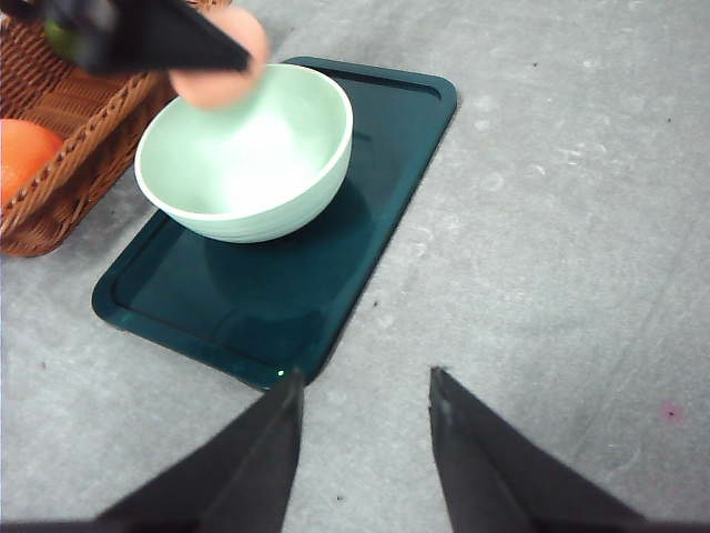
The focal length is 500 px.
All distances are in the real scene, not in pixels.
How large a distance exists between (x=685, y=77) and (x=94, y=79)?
484mm

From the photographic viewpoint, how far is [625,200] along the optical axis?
1.020 feet

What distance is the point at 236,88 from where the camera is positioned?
10.22 inches

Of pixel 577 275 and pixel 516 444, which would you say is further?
pixel 577 275

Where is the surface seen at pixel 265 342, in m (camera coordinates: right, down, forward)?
(-0.056, 0.044, 0.286)

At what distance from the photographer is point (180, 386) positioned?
0.283m

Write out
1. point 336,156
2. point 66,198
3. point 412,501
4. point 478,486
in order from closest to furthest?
point 478,486 → point 412,501 → point 336,156 → point 66,198

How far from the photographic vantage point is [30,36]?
0.428 metres

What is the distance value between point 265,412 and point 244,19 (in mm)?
225

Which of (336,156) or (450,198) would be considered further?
(450,198)

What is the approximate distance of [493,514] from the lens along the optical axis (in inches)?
3.08

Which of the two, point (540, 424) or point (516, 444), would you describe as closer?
point (516, 444)

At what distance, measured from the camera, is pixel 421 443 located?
0.249 metres

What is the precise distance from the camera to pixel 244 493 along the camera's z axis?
7.9 centimetres

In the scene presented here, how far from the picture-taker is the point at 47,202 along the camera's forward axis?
31.7 cm

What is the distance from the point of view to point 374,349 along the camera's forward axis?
280 millimetres

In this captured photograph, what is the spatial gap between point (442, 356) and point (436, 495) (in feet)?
0.226

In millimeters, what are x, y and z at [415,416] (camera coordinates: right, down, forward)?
(26, 77, 256)

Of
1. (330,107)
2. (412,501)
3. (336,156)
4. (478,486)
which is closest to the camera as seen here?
(478,486)

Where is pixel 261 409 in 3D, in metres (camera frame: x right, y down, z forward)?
(-0.021, 0.029, 0.102)

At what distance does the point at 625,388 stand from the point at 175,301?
256 millimetres

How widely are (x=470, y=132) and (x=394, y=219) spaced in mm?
97

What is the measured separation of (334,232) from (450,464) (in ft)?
0.768
